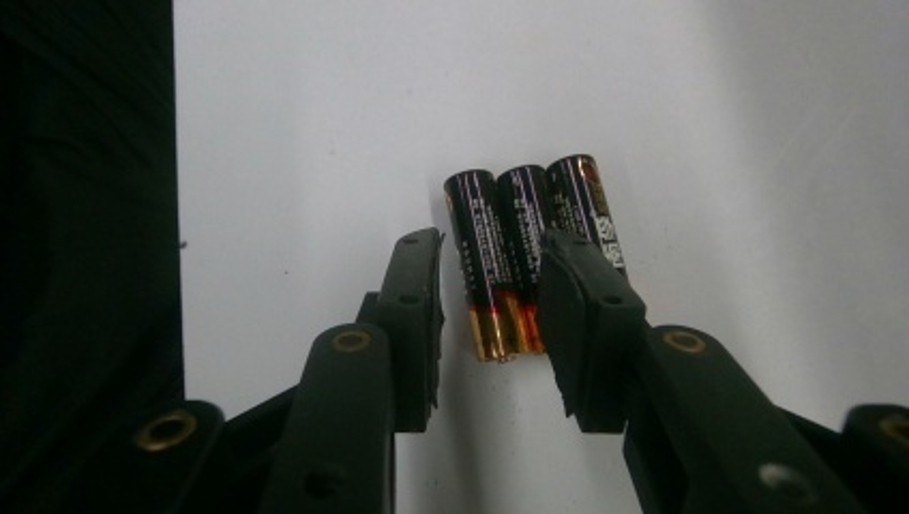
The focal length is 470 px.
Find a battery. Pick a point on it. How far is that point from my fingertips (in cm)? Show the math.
Where the fingertips would meet: at (490, 284), depth ≈ 11.2 cm
Battery: at (500, 341), depth ≈ 11.6 cm
Ahead = object depth − fingertip depth = 11.6 − 11.2 = 0.4 cm
Right of the fingertips ≈ 0.3 cm
Down from the fingertips ≈ 1.5 cm
Distance = √(ahead² + right² + down²) = √(0.4² + 0.3² + 1.5²) = 1.6 cm
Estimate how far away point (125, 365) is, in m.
0.184
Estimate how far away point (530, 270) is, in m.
0.118
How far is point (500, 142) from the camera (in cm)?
13.9
